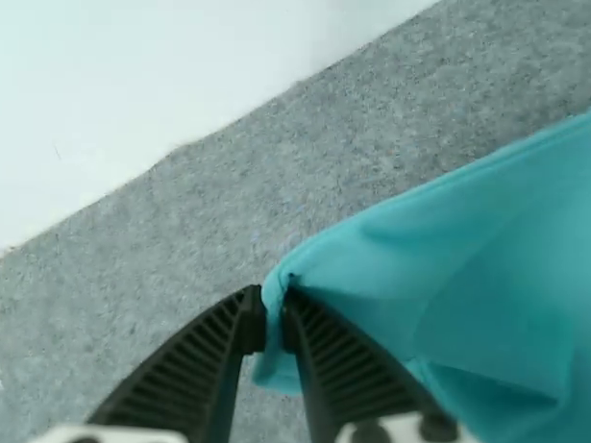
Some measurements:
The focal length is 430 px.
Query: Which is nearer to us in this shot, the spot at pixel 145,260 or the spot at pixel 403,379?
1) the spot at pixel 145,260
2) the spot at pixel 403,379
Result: 2) the spot at pixel 403,379
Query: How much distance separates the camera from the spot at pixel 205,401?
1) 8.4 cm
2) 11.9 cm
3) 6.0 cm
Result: 1) 8.4 cm
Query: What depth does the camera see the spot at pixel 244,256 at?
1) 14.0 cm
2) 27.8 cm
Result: 2) 27.8 cm
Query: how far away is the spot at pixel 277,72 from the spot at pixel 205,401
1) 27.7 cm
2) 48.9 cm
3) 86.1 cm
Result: 1) 27.7 cm
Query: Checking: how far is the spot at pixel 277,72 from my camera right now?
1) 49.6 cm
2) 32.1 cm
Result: 2) 32.1 cm
